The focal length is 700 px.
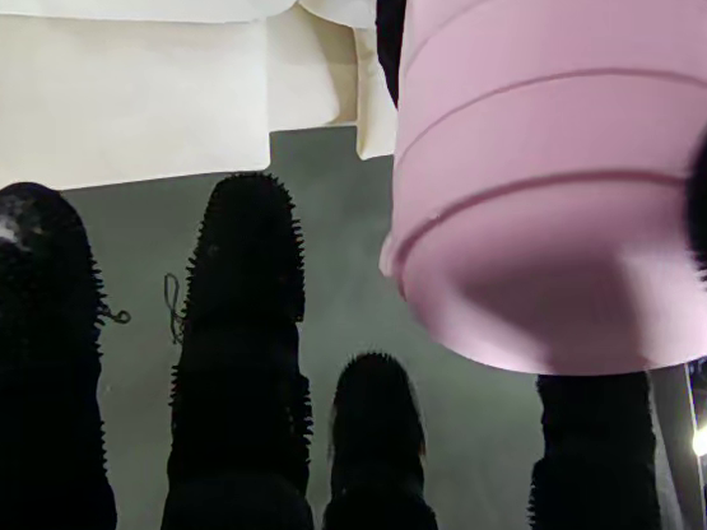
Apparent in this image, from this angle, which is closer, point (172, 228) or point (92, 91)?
point (92, 91)

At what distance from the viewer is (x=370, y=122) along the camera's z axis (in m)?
0.795

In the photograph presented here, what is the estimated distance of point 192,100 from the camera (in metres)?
0.653

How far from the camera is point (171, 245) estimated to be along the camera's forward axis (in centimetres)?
65.9

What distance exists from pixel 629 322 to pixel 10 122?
560 millimetres

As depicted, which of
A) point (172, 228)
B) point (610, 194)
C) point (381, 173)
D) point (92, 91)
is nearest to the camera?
point (610, 194)

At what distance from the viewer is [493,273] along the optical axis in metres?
0.093

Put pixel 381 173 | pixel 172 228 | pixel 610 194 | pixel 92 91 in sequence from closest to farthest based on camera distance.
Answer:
pixel 610 194
pixel 92 91
pixel 172 228
pixel 381 173

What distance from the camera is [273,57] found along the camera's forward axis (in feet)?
2.324

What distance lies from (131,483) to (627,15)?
633 millimetres

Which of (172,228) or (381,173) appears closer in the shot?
(172,228)

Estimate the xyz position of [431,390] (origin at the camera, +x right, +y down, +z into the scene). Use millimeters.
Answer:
(99, 158, 897)

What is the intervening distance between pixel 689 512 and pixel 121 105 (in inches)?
53.99

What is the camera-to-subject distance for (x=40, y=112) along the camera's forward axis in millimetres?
563

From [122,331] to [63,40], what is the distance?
0.832 feet

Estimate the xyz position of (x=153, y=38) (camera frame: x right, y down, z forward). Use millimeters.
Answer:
(-180, -205, 620)

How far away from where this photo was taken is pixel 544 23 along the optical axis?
0.095 m

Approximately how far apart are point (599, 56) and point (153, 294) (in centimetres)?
59.7

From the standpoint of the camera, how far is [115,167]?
24.11 inches

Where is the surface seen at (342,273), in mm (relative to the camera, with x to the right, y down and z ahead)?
(-13, 8, 795)

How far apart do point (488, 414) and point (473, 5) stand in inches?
36.38

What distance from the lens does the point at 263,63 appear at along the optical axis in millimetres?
696

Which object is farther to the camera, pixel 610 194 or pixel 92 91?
pixel 92 91
